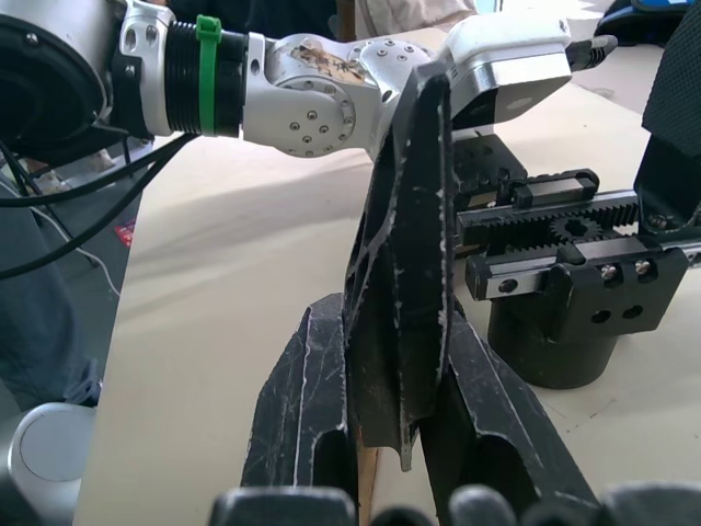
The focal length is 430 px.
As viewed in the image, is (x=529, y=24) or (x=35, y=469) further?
(x=35, y=469)

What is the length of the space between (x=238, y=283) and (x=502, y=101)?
0.534 ft

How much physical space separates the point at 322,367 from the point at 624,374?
0.502 feet

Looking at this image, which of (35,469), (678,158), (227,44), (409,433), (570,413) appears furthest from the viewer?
(35,469)

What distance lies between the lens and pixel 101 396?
0.186m

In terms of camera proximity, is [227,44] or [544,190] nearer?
[544,190]

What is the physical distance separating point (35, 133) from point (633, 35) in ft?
1.854

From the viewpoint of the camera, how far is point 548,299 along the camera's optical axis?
137mm

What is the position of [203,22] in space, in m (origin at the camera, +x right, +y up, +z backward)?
(-0.073, 0.118, -0.206)

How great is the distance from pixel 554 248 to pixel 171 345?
0.175 meters

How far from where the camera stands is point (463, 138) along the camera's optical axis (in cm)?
20.0

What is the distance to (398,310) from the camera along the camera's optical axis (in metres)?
0.059

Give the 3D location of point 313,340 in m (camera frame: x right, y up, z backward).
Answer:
(-0.007, -0.013, -0.072)

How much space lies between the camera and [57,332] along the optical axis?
808 mm

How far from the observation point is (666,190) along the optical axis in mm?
131

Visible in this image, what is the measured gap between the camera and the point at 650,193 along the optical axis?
0.137 metres

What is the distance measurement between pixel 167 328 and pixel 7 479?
15.7cm

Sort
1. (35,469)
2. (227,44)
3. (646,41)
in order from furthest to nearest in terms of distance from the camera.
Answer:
1. (646,41)
2. (35,469)
3. (227,44)

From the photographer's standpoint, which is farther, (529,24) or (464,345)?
(529,24)

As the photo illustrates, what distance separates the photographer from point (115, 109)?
0.692 feet

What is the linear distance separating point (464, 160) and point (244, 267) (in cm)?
13.7

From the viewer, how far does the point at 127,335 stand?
21.6cm

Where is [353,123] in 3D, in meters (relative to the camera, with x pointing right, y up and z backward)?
(0.000, 0.078, -0.238)
